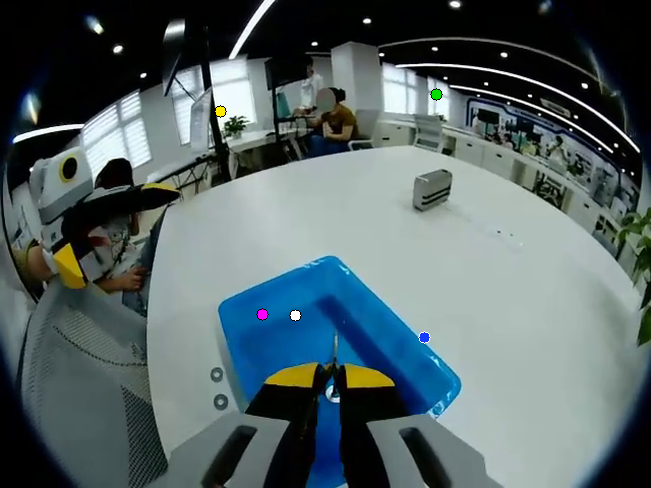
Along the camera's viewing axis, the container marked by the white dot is 0.215 m out.
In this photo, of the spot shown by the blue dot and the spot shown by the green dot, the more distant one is the spot shown by the green dot.
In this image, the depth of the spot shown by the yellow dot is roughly 2.730 m.
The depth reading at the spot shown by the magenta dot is 0.196 m.
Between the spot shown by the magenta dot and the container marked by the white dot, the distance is 0.035 m.
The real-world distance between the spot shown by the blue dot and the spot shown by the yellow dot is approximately 4.164 m.
